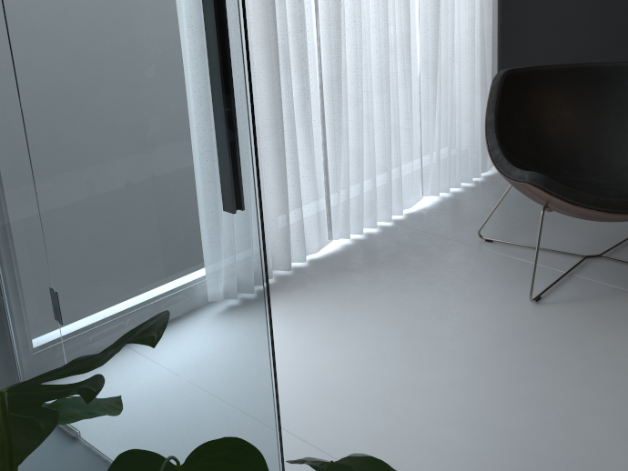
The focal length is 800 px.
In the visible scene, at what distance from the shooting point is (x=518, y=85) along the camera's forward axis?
309cm

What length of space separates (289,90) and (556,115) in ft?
3.56

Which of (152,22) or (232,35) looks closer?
(152,22)

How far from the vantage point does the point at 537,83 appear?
312 centimetres

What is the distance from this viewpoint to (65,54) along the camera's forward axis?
1073mm

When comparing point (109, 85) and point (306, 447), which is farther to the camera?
point (306, 447)

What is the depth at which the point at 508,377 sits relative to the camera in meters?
2.37

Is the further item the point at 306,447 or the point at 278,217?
the point at 278,217

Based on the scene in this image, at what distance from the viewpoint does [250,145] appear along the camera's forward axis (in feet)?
4.40

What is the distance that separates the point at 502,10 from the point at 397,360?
202 cm

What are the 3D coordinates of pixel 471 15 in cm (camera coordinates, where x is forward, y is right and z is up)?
(356, 72, 100)

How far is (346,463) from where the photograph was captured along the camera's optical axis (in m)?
1.03

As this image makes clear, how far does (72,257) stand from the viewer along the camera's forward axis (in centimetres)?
116

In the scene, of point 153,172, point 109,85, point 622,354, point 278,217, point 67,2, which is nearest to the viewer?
point 67,2

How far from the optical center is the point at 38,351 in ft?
3.81

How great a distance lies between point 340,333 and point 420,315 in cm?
28

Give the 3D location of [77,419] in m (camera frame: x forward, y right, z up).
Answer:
(0.88, -0.25, -0.19)

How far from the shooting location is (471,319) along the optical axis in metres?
2.69

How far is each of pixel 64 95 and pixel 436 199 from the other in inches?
110

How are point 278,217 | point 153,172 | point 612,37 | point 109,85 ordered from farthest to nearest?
point 612,37
point 278,217
point 153,172
point 109,85

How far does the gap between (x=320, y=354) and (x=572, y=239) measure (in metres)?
1.27

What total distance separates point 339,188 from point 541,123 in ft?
2.77

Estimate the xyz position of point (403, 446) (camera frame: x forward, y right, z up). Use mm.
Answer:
(2123, 232, -540)
